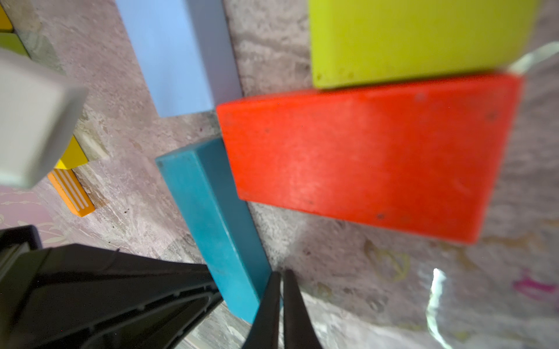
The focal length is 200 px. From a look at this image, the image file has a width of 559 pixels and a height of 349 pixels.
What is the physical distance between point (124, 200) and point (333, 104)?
19.3cm

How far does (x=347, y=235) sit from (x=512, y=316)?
4.6cm

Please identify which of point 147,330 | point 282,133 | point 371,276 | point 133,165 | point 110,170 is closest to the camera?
point 282,133

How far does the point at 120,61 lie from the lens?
9.2cm

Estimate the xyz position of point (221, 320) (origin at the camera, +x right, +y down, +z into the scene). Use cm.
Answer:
(-5.1, 12.1, 16.9)

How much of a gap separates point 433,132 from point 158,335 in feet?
0.461

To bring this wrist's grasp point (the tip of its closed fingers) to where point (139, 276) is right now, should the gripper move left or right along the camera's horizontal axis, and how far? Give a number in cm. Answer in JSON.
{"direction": "left", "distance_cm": 6.6}

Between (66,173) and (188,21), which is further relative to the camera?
(66,173)

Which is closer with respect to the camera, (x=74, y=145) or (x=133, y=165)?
(x=133, y=165)

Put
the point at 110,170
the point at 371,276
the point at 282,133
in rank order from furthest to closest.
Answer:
the point at 110,170, the point at 371,276, the point at 282,133

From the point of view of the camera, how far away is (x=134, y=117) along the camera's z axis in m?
0.106

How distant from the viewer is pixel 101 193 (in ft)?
0.622

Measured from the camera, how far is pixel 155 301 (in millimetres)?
89

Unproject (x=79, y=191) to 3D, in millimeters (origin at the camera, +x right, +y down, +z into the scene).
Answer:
(-215, 20, 210)

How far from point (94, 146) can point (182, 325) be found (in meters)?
0.138

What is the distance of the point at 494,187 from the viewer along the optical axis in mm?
44

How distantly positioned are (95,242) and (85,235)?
0.132ft

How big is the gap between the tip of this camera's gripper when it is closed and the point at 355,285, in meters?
0.035

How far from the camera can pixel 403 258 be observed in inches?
2.46

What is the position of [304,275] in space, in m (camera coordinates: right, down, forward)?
(0.011, 0.045, 0.090)

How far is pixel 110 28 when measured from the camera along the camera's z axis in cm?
8.6

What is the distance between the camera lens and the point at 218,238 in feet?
0.275

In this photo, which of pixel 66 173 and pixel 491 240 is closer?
pixel 491 240

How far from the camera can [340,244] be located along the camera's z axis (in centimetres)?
7.3

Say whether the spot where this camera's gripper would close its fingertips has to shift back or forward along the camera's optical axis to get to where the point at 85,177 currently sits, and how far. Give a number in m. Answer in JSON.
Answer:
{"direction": "forward", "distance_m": 0.097}

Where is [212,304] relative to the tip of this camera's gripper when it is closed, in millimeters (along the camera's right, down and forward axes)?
(-40, 22, 19)
